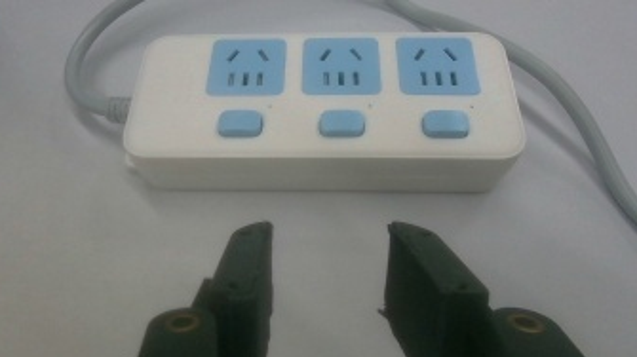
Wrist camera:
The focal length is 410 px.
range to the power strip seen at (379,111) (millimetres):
173
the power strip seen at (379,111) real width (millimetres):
73
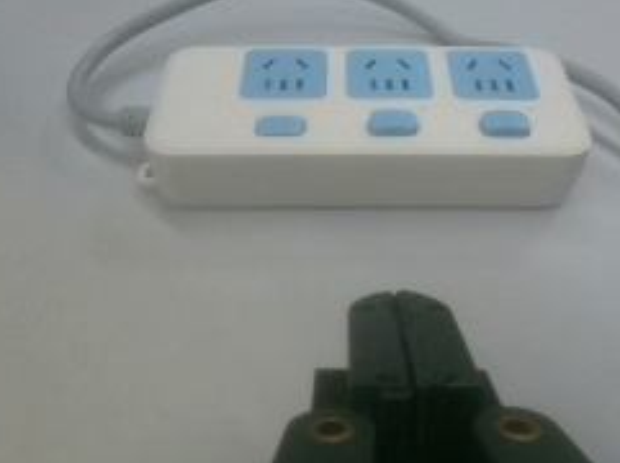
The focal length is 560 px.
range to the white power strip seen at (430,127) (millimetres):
210
